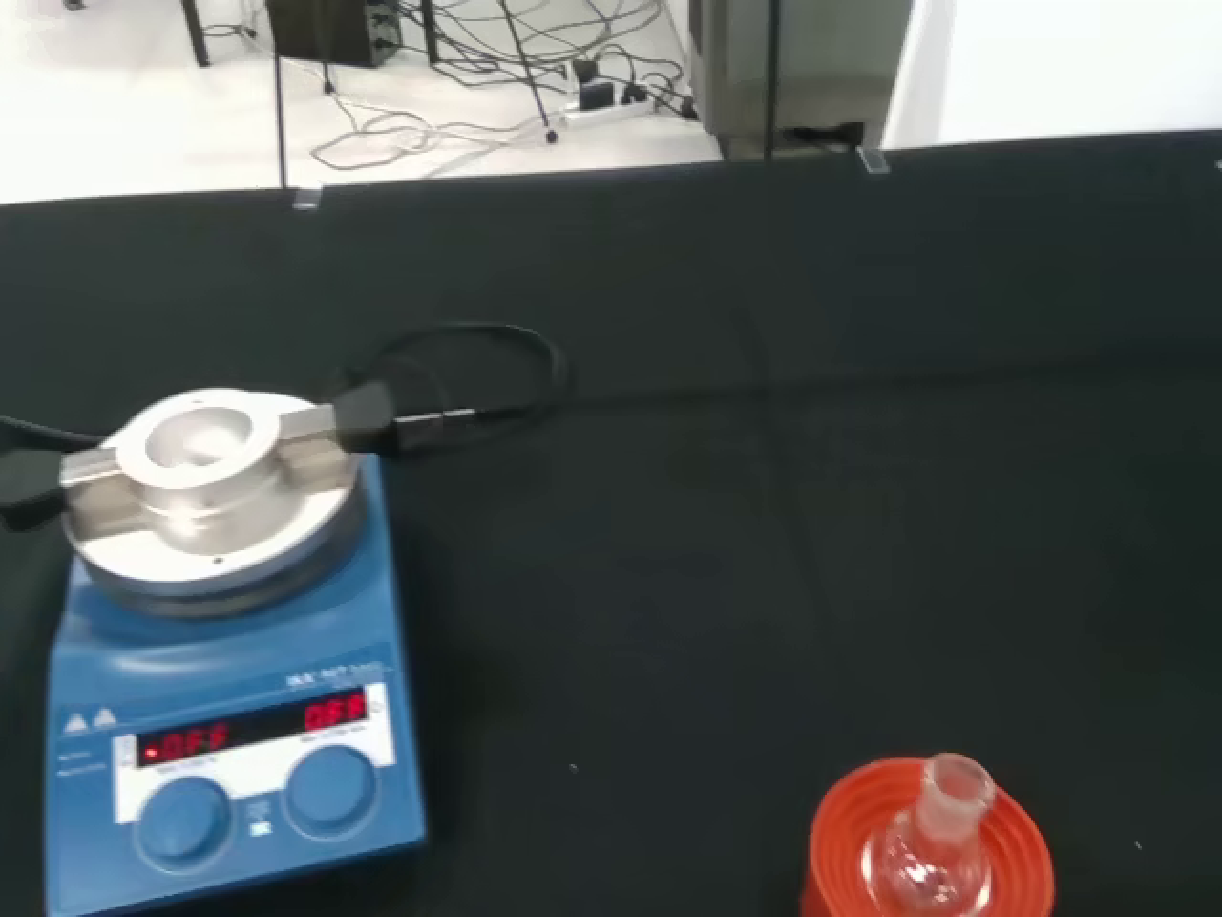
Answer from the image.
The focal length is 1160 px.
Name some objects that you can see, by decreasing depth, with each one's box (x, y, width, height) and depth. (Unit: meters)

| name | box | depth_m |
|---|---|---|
| white power strip | [561, 99, 94, 29] | 2.713 |
| blue hotplate stirrer | [46, 390, 380, 527] | 0.537 |
| orange plastic holder | [802, 758, 252, 159] | 0.492 |
| clear glass flask | [861, 753, 136, 164] | 0.456 |

